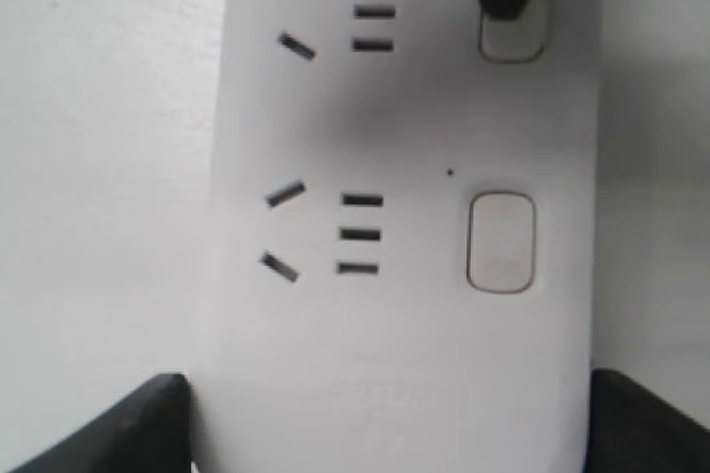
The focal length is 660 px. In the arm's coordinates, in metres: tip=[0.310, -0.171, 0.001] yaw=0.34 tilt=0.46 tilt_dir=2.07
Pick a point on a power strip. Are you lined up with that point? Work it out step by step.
Power strip: pixel (391, 370)
Where the gripper would land: (390, 446)
Error right in the image ≈ 0.001 m
Error up in the image ≈ 0.015 m
Image right, in the arm's axes = (cos(yaw), sin(yaw)) = (cos(0.34), sin(0.34)) = (0.943, 0.333)
Image up, in the arm's axes = (-sin(yaw), cos(yaw)) = (-0.333, 0.943)
Move = error right * image right + error up * image up = 0.001 * (0.943, 0.333) + 0.015 * (-0.333, 0.943) = (-0.004, 0.014) m
Goal = tip + move = (0.310, -0.171) + (-0.004, 0.014) = (0.306, -0.157) m
Distance to move = sqrt((-0.004)^2 + 0.014^2) = 0.015 m
Lined up (within 0.02 m)? 0.015 < 0.02, so yes
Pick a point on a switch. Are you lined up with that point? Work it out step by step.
Switch: pixel (500, 259)
Where the gripper would land: (390, 446)
Error right in the image ≈ 0.019 m
Error up in the image ≈ 0.033 m
Image right, in the arm's axes = (cos(yaw), sin(yaw)) = (cos(0.34), sin(0.34)) = (0.943, 0.333)
Image up, in the arm's axes = (-sin(yaw), cos(yaw)) = (-0.333, 0.943)
Move = error right * image right + error up * image up = 0.019 * (0.943, 0.333) + 0.033 * (-0.333, 0.943) = (0.007, 0.037) m
Goal = tip + move = (0.310, -0.171) + (0.007, 0.037) = (0.317, -0.134) m
Distance to move = sqrt(0.007^2 + 0.037^2) = 0.038 m
Lined up (within 0.02 m)? 0.038 >= 0.02, so no
